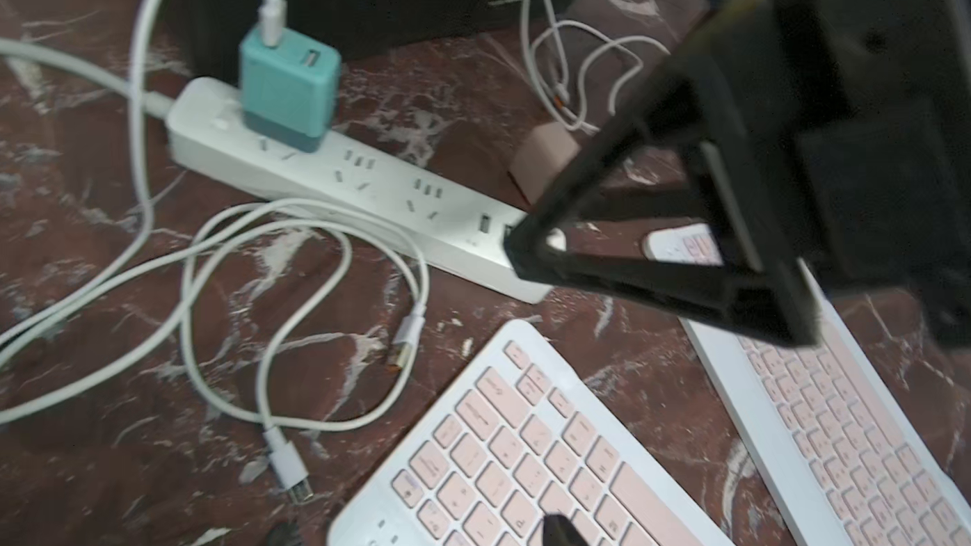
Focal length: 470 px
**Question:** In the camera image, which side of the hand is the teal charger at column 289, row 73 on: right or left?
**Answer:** left

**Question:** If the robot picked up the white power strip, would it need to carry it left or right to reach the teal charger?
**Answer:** left

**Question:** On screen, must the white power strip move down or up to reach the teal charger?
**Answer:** up

